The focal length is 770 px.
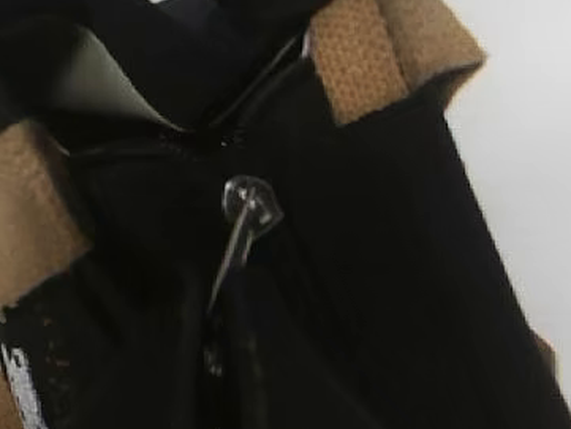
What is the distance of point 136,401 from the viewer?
0.269ft

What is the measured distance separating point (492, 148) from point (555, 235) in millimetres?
48

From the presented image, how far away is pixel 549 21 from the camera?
0.38m

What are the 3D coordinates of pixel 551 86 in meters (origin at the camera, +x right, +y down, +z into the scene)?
(0.124, -0.060, 0.373)

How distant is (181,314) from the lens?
101mm

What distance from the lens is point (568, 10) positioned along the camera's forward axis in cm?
37.9

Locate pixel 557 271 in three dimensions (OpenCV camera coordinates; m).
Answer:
(0.121, 0.025, 0.361)

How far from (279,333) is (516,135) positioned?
0.968 ft

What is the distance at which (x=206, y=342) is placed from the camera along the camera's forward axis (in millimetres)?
101

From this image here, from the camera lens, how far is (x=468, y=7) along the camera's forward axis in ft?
1.23

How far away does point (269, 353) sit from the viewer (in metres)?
0.09

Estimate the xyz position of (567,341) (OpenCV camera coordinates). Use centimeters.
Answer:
(12.3, 5.5, 35.7)

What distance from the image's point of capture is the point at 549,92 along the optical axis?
37.2 cm

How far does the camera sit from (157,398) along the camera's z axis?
0.08m

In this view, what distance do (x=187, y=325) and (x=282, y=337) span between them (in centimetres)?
1.2

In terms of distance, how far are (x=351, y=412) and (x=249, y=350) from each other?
0.053 feet
